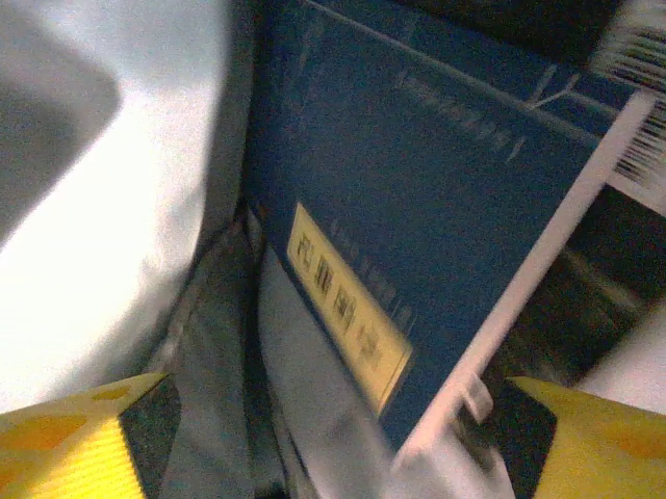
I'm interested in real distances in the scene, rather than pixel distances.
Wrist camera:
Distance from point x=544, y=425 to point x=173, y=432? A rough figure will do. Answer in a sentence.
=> The segment joining point x=173, y=432 and point x=544, y=425 has a length of 3 inches.
